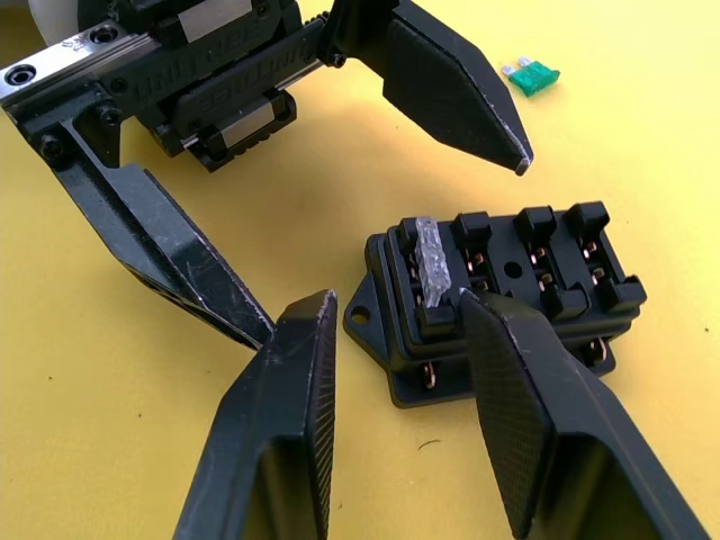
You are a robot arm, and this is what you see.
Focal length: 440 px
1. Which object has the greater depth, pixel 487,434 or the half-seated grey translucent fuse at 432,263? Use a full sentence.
Of the pair pixel 487,434 and the half-seated grey translucent fuse at 432,263, the one farther out is the half-seated grey translucent fuse at 432,263.
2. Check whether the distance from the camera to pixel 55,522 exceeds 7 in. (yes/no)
no
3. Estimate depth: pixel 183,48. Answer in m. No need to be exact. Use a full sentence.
Relative to the camera, pixel 183,48 sits at a depth of 0.11 m.
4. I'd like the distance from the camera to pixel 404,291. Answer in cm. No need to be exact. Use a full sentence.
Seen from the camera, pixel 404,291 lies at a depth of 11 cm.
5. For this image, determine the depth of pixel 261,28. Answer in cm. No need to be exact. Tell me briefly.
In camera coordinates, pixel 261,28 has a depth of 12 cm.
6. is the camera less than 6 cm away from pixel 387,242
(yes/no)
no
